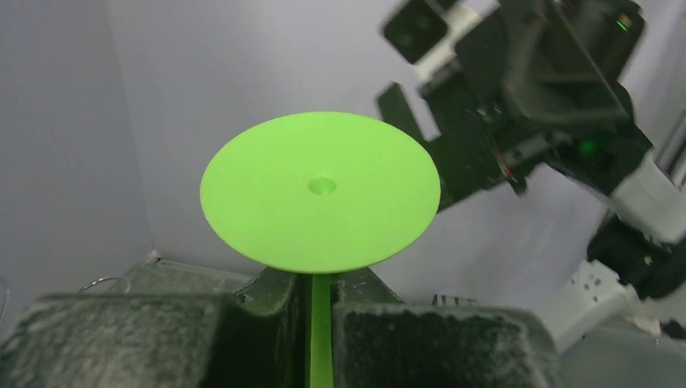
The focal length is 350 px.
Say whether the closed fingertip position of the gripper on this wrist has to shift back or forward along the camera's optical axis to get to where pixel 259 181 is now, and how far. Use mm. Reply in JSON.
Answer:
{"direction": "back", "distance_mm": 45}

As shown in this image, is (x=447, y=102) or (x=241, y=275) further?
(x=241, y=275)

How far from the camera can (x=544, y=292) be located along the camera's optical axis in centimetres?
75.9

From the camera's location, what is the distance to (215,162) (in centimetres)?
10.8

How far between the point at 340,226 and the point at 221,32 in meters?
0.644

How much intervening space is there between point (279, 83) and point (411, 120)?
46.9 centimetres

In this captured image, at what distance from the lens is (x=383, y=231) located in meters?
0.093

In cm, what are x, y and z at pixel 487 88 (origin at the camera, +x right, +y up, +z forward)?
(9.0, 6.6, 21.4)

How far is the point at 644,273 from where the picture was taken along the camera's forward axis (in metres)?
0.417

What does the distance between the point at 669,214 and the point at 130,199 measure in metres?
0.915

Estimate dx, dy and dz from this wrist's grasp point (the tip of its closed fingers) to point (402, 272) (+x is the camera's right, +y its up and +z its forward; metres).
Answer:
(0.143, -0.156, 0.642)

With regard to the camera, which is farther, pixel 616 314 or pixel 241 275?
pixel 241 275

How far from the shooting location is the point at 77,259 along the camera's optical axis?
0.657m

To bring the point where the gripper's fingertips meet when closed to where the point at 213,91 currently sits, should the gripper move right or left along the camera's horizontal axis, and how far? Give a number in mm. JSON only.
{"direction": "left", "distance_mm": 242}

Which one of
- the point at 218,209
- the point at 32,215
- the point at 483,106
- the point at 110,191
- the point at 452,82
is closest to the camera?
the point at 218,209

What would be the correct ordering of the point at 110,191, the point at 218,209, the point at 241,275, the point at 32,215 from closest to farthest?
the point at 218,209
the point at 32,215
the point at 110,191
the point at 241,275

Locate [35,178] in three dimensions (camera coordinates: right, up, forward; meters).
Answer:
(-0.489, 0.029, 0.549)

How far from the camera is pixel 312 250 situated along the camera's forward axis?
8.9cm

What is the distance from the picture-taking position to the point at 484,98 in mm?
217

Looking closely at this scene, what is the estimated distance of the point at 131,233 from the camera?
79.0 cm

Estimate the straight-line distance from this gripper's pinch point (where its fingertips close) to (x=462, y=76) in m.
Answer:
0.158

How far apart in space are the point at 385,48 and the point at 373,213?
55.8cm

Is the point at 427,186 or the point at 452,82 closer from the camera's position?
the point at 427,186

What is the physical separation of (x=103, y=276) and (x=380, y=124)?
0.822 m

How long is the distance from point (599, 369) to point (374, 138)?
2.593 feet

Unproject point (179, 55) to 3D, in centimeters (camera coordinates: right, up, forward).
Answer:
(-30.6, 26.5, 65.1)

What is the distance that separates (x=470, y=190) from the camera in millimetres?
226
